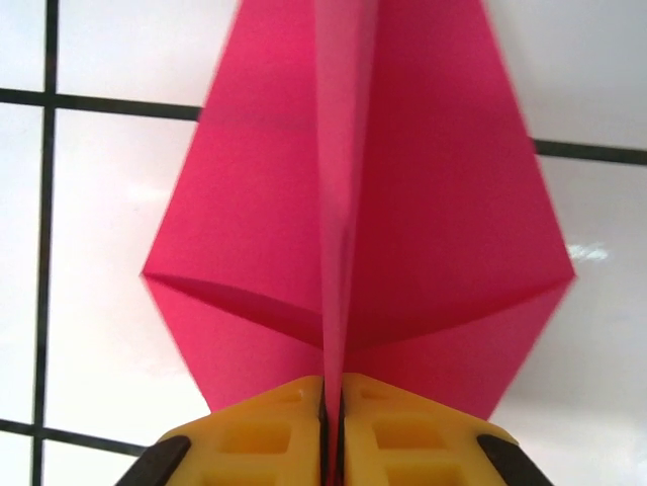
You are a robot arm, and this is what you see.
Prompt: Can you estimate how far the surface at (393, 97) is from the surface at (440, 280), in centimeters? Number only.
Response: 4.7

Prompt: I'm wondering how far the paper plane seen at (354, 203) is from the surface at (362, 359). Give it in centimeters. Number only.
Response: 4.0

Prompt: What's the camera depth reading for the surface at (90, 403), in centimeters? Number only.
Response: 12.0

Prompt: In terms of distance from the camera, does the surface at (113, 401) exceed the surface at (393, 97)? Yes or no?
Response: Yes.

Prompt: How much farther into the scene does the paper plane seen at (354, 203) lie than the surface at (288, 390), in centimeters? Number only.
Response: 2.2

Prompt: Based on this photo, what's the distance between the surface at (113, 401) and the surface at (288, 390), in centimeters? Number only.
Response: 7.1

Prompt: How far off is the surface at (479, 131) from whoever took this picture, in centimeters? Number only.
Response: 9.7

